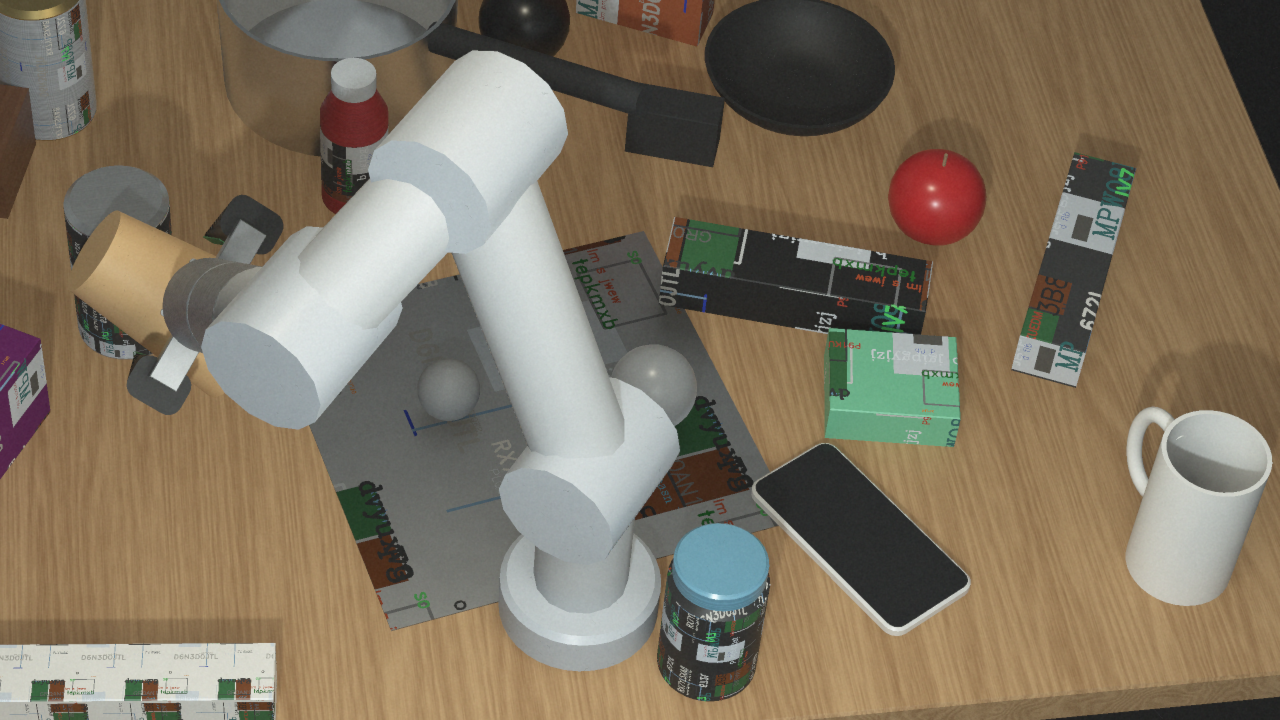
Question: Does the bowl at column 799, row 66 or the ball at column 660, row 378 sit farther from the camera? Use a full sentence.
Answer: Of the two, the bowl at column 799, row 66 and the ball at column 660, row 378, the farther is the bowl.

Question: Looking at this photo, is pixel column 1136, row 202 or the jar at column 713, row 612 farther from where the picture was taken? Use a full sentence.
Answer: Given pixel column 1136, row 202 and the jar at column 713, row 612, the farther one from the lens is pixel column 1136, row 202.

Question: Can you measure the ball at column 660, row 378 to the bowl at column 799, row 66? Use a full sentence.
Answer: The distance of the ball at column 660, row 378 from the bowl at column 799, row 66 is about 0.4 meters.

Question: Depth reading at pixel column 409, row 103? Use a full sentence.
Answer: The camera's distance to pixel column 409, row 103 comes out to 2.0 meters.

